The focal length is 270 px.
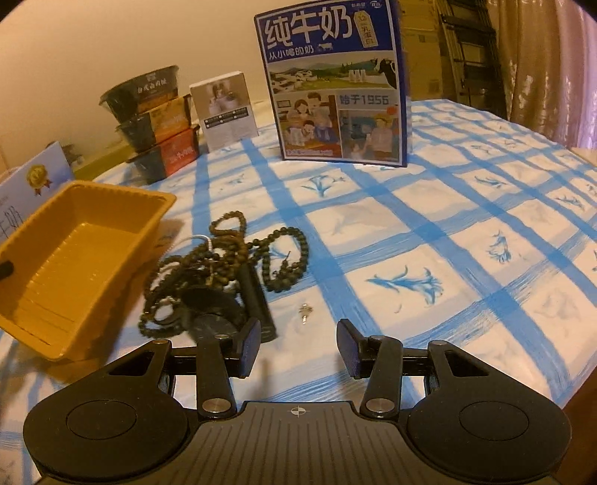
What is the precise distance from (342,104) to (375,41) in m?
0.12

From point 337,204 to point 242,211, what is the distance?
0.13 m

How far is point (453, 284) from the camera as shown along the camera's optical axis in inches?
8.43

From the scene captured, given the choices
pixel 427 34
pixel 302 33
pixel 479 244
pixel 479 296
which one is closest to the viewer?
pixel 479 296

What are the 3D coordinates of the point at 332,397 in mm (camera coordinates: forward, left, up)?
(163, -23, -90)

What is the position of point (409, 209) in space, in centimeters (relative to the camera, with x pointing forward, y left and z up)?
(31.0, -13.3, 5.8)

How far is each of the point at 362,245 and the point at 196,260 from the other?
0.17 meters

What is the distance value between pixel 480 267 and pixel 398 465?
24.1cm

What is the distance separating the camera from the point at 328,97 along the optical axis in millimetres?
386

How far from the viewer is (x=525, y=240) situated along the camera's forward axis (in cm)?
23.3

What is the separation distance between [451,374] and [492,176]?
422mm

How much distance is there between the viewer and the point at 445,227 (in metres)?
0.27

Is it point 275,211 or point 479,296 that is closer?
point 479,296

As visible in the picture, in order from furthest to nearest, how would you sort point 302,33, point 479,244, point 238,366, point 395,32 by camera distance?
point 302,33, point 395,32, point 479,244, point 238,366

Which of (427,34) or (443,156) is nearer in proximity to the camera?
(443,156)

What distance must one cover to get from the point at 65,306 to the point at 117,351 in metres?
0.12

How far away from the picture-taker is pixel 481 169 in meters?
0.37

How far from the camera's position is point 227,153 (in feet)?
2.00

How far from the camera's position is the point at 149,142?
1.767 ft

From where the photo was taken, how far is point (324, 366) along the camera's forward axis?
0.601ft

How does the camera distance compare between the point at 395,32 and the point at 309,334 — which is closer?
the point at 309,334

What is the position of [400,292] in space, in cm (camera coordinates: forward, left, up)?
(22.1, -8.6, -2.9)

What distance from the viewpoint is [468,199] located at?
30.7cm
